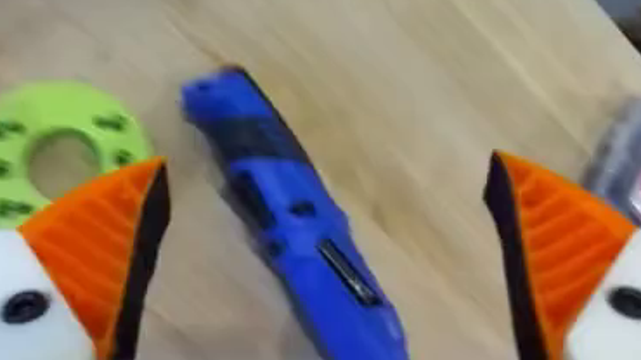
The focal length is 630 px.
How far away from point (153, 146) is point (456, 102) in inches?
8.84

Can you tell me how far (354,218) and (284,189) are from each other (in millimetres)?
76

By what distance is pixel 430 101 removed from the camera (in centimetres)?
45.4

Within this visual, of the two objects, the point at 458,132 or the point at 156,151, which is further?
the point at 458,132

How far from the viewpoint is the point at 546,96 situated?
1.665 ft

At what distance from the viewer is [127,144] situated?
1.092ft

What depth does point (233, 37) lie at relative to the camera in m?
0.393

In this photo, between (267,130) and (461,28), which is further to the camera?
(461,28)

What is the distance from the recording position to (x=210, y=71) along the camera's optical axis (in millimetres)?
382

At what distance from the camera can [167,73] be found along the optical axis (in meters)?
0.370

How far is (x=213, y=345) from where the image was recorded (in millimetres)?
357

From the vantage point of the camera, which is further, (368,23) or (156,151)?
(368,23)

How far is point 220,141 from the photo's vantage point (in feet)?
1.151

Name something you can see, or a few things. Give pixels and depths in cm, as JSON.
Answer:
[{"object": "blue screwdriver", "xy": [286, 231], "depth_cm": 34.5}]

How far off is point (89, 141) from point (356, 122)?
172mm

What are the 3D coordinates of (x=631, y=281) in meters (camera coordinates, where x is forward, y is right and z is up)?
(0.125, 0.061, -0.020)

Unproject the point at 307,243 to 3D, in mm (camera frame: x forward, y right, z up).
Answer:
(344, -7, -34)
